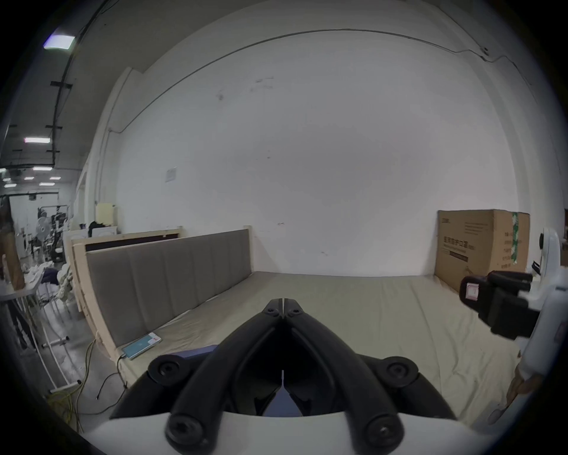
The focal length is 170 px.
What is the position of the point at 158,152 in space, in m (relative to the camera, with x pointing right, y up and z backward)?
(-1.706, 1.029, -1.706)

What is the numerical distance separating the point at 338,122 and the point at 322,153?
30.6 centimetres

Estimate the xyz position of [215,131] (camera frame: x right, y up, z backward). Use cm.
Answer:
(-68.9, 97.1, -142.7)

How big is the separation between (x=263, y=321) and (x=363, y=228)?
47.05 inches

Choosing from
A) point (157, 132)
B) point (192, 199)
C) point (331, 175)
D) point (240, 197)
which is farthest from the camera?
point (157, 132)

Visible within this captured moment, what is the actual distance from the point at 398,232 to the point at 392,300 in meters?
0.548

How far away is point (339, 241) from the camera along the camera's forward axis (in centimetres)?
117.9

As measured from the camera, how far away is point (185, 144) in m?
1.547

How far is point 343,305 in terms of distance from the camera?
0.741 meters

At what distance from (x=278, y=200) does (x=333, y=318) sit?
0.924 m

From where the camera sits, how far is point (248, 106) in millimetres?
1313

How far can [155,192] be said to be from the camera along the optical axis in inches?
68.41

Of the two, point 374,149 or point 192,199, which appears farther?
point 192,199

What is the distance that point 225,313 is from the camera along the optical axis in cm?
68.7

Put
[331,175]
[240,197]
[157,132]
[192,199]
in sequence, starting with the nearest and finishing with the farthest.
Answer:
[331,175] → [240,197] → [192,199] → [157,132]

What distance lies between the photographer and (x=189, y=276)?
70.2cm

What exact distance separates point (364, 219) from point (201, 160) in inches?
62.25

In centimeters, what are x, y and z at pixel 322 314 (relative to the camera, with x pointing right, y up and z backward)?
(17.2, -38.5, -67.4)

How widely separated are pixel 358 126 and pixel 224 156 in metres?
1.186

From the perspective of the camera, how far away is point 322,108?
1.131 m

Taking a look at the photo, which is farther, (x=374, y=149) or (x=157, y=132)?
(x=157, y=132)

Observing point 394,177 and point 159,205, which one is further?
point 159,205

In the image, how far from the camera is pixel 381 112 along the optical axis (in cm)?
99.6
